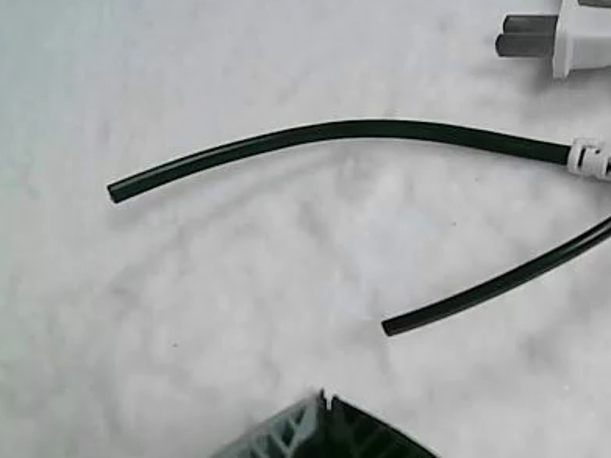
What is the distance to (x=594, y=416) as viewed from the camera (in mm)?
136

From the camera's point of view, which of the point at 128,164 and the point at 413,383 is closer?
the point at 413,383

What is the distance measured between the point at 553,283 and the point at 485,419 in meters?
0.032

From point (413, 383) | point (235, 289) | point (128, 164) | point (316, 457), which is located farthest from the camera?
point (128, 164)

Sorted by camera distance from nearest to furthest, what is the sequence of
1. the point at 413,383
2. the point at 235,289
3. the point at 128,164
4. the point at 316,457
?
the point at 316,457
the point at 413,383
the point at 235,289
the point at 128,164

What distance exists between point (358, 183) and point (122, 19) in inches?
3.50

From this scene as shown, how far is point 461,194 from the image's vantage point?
0.527ft

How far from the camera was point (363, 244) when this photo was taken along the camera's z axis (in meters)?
0.163

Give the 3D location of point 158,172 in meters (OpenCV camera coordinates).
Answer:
(-0.036, -0.014, 0.178)

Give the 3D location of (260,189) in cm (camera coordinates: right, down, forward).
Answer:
(-1.1, -0.9, 17.6)

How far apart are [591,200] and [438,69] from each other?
0.049 meters

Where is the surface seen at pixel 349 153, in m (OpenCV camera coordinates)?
(0.011, -0.018, 0.173)

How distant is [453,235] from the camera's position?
0.158 meters

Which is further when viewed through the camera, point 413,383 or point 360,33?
point 360,33

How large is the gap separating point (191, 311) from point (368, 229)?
0.046 meters

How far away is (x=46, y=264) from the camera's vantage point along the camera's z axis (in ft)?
0.611

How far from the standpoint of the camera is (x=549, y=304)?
0.480 feet

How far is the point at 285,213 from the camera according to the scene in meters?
0.172

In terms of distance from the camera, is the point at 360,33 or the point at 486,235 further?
the point at 360,33

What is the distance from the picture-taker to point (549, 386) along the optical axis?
0.460 feet

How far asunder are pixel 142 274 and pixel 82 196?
30 mm

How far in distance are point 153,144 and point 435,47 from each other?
0.249 feet

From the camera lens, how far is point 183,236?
0.178 m
